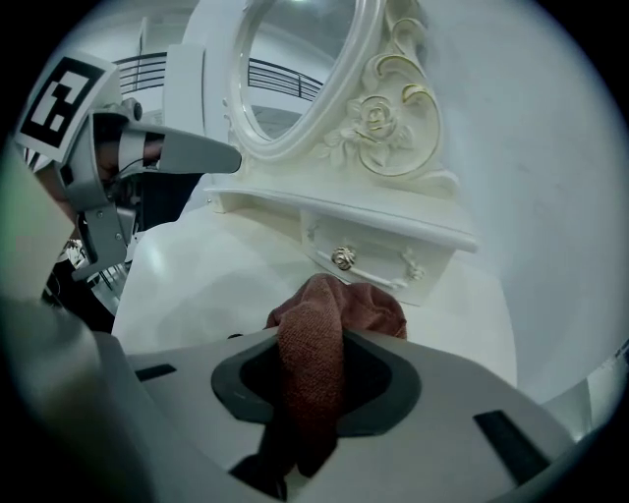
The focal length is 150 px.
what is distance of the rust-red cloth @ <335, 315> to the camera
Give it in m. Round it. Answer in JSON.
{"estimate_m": 0.10}
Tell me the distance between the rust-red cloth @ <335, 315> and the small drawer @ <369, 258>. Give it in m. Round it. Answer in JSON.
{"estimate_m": 0.06}
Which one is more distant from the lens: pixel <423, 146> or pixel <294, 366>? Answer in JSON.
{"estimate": "pixel <423, 146>"}
